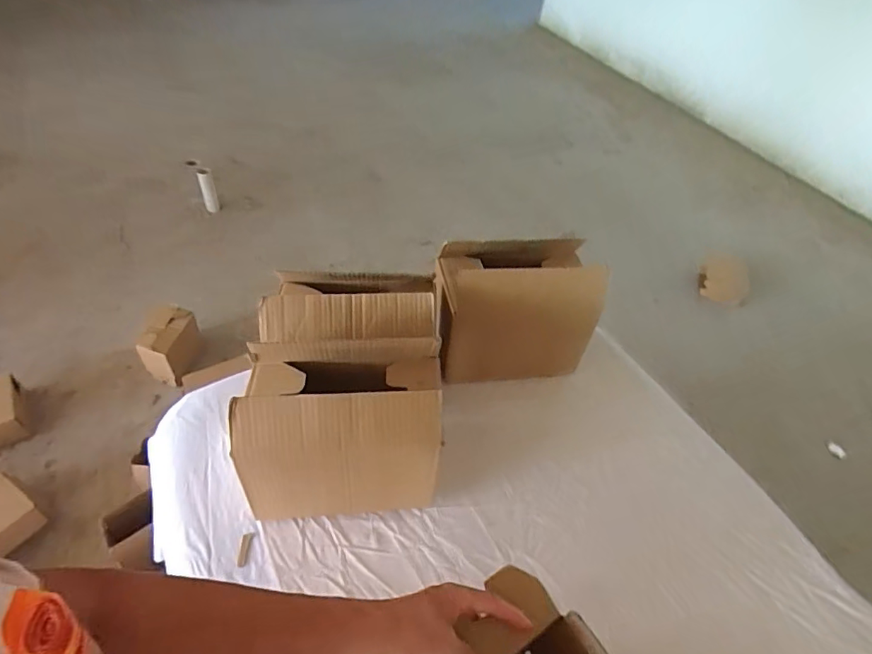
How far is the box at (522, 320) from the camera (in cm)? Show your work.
Edges: (439, 308), (603, 308)
True size ≈ 25.9 cm
Size in pixels = 603 − 439 = 164 px
Focal length ≈ 500 px
Depth = focal length × true size ÷ size in pixels = 500 × 25.9 ÷ 164 = 79.0 cm
